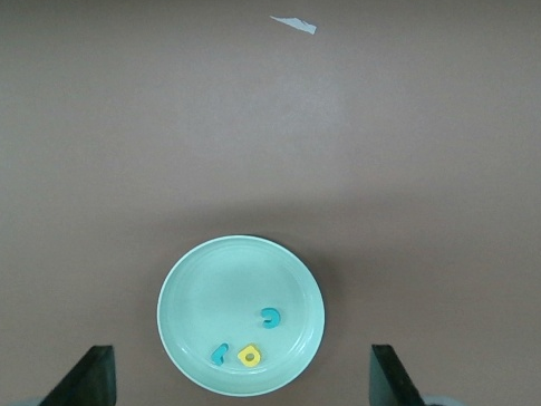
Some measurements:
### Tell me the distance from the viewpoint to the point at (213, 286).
The point at (213, 286) sits about 21.0 inches away.

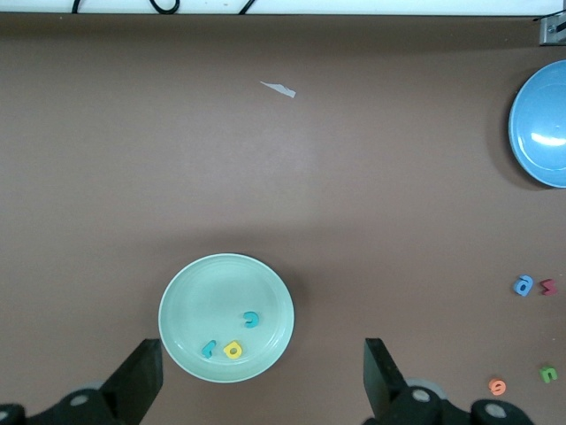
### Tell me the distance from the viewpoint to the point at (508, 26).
The point at (508, 26) sits about 21.0 inches away.

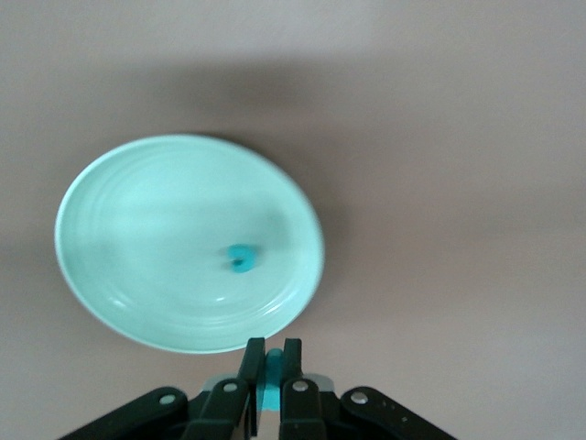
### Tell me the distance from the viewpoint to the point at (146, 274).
The point at (146, 274) sits about 11.9 inches away.

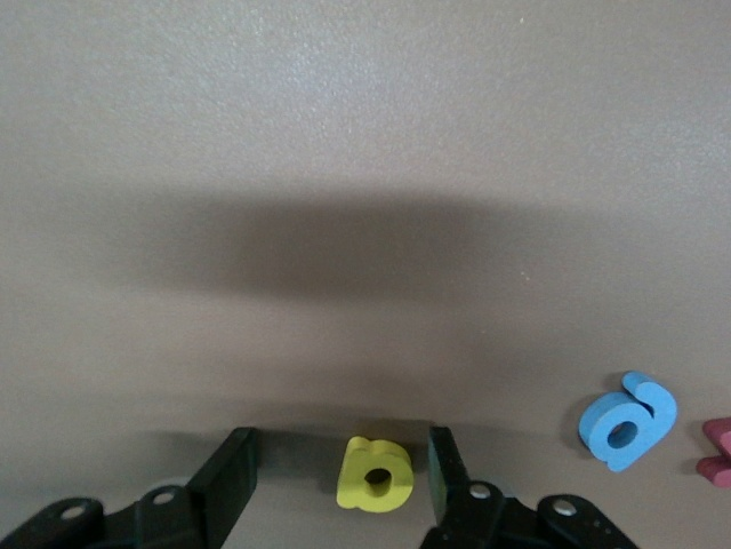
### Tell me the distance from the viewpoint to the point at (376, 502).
The point at (376, 502) sits about 6.0 inches away.

